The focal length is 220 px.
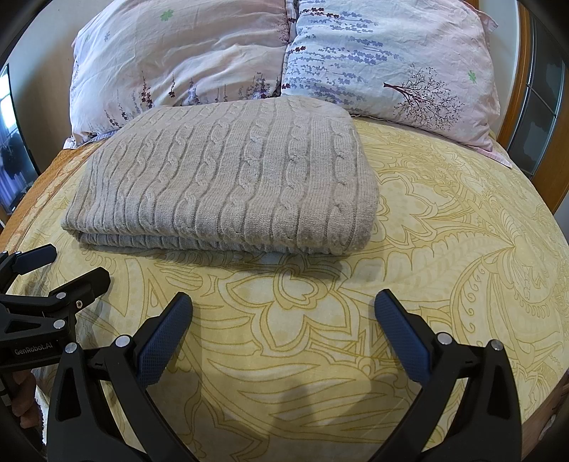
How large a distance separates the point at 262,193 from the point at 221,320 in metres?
0.072

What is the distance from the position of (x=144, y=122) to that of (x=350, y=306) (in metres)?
0.246

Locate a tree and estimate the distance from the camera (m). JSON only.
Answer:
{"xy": [406, 93], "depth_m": 0.235}

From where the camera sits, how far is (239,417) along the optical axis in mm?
72

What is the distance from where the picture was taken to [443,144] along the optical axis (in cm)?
25.6

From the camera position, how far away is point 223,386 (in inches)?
3.23

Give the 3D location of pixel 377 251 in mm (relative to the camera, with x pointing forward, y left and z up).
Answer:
(134, -61, -13)

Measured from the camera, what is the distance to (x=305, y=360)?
9.1cm

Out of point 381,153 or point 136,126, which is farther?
point 381,153

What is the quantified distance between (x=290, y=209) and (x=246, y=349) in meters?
0.072

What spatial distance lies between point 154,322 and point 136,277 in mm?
65

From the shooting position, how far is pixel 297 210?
0.335 feet

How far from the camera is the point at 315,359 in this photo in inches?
3.61

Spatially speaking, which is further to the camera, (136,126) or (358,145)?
(136,126)

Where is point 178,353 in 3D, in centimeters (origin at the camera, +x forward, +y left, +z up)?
(9.1, 5.5, -6.3)

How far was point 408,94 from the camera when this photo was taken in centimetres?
23.5

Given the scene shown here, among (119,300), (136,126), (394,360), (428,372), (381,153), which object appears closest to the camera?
(428,372)

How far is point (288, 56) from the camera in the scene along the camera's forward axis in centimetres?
27.2
